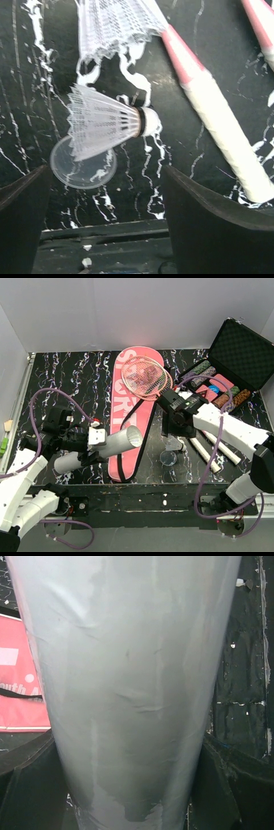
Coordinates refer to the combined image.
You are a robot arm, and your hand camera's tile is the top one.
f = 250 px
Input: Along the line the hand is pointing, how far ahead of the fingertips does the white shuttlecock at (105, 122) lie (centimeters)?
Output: Approx. 6.0 centimeters
